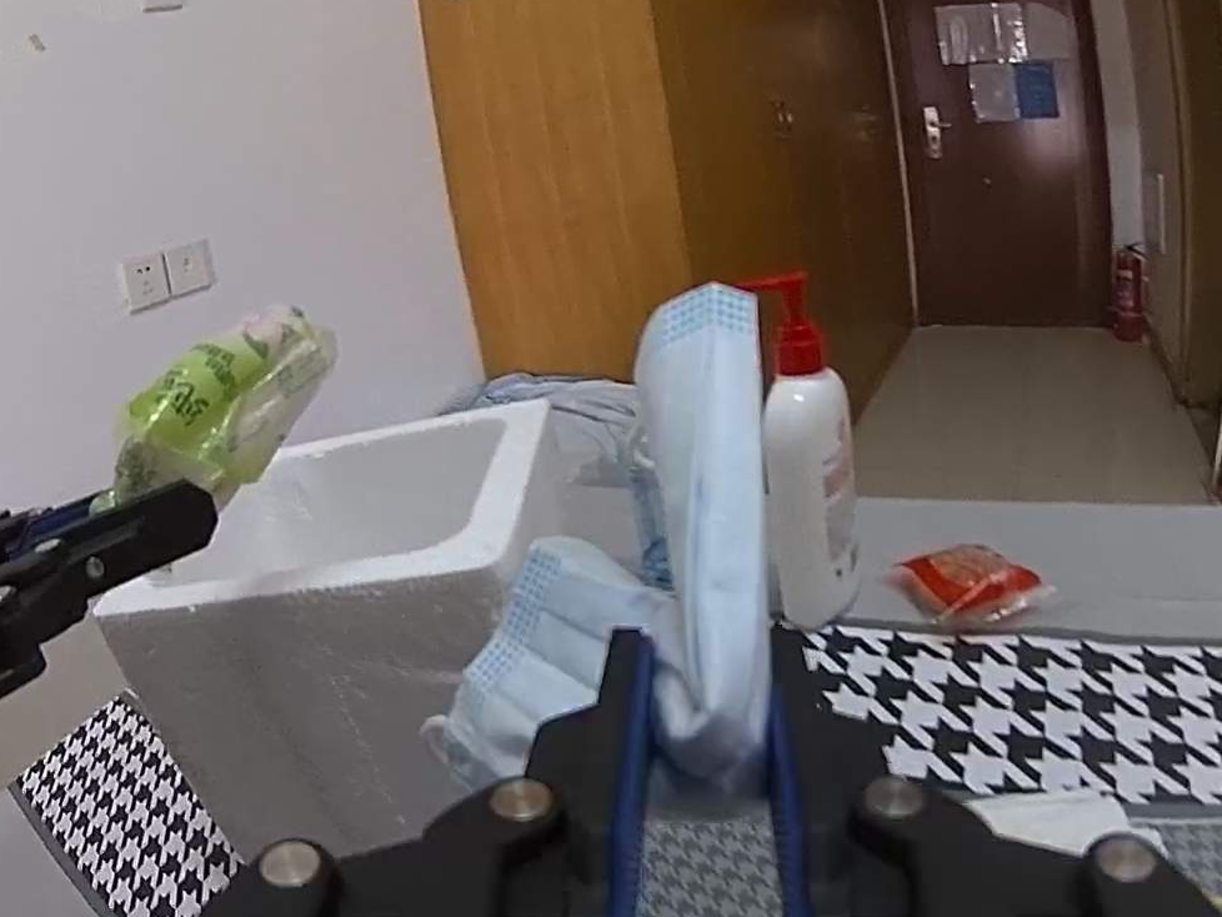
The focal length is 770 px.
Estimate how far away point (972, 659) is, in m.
0.386
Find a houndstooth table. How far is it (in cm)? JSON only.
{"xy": [1141, 705], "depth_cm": 32.4}
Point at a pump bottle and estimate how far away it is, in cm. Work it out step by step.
Position in the image: (810, 480)
Endpoints: (792, 274), (821, 625)
Apparent size = √((821 − 792)² + (625 − 274)²) = 352 px
Physical size ≈ 19.9 cm
Depth = focal length × physical size / apparent size = 770 × 19.9 / 352 = 43.5 cm
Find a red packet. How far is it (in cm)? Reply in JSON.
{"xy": [972, 580], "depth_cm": 41.3}
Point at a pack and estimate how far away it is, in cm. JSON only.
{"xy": [223, 399], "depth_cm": 17.7}
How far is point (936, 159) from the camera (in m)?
3.495
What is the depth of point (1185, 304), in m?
2.355
